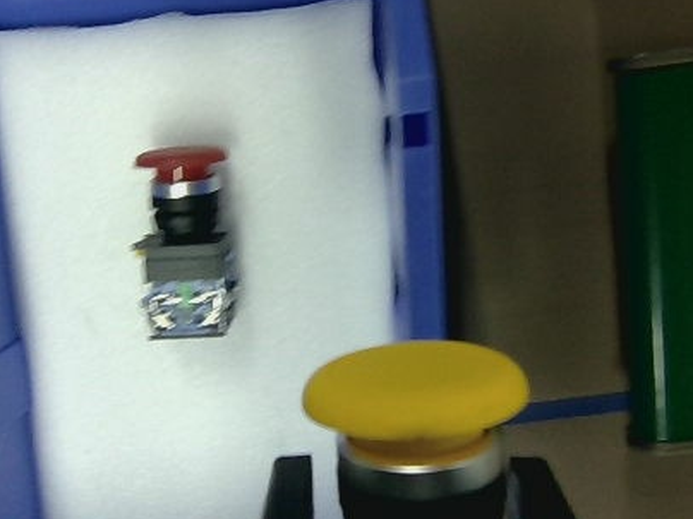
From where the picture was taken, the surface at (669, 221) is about 12 in away.
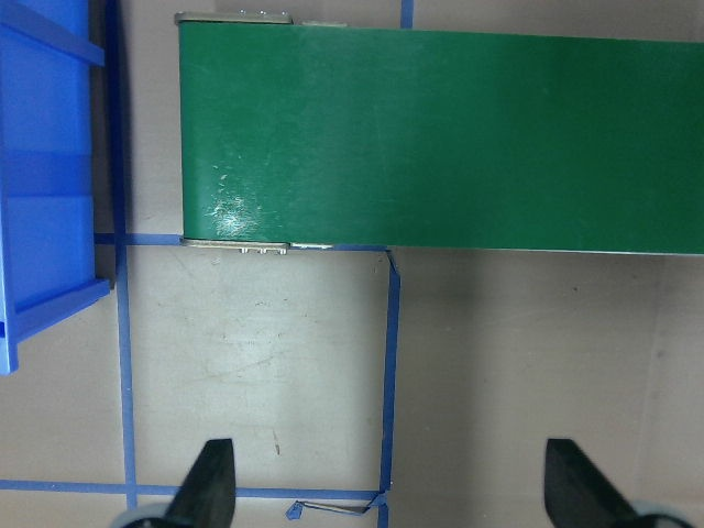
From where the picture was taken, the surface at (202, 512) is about 5 in away.
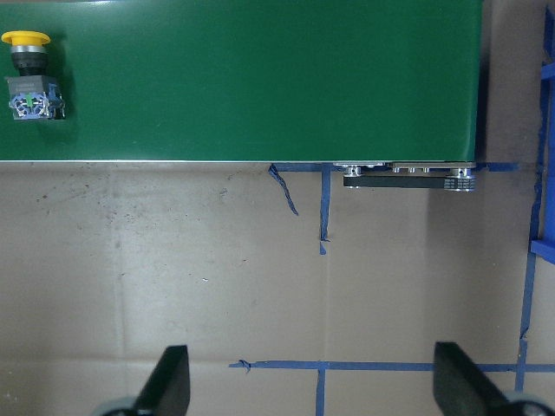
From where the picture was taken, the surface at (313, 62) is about 15 in away.
